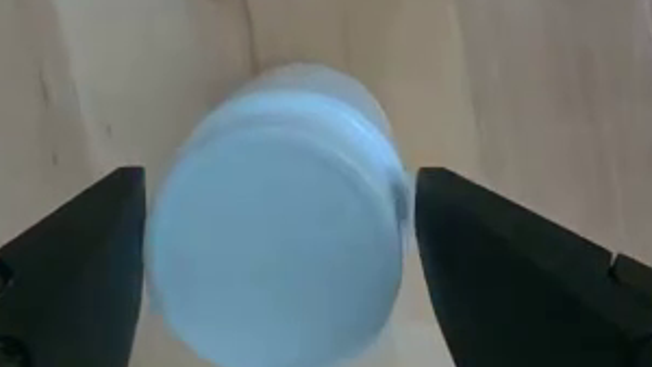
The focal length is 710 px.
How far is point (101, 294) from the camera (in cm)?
7.9
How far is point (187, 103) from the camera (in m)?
0.165
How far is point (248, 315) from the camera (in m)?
0.095
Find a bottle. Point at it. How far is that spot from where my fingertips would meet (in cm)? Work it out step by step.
Where the fingertips would meet: at (295, 207), depth ~ 10.9 cm
Bottle: at (277, 231), depth ~ 9.3 cm
Forward = object depth - fingertip depth = 9.3 - 10.9 = -1.6 cm
Right of the fingertips ~ -0.4 cm
Down from the fingertips ~ 0.0 cm
Distance = sqrt(forward**2 + right**2 + down**2) = sqrt((-1.6)**2 + (-0.4)**2 + 0.0**2) = 1.6 cm
